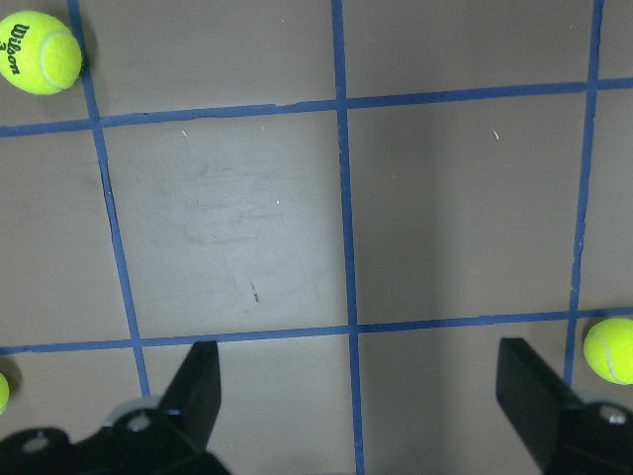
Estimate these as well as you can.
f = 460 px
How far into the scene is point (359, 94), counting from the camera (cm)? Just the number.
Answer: 44.1
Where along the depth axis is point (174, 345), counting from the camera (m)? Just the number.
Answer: 0.510
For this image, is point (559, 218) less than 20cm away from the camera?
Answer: no
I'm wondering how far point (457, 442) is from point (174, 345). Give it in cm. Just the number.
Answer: 34.6
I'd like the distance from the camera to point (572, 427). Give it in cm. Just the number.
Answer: 10.3
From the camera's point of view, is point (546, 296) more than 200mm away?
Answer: yes
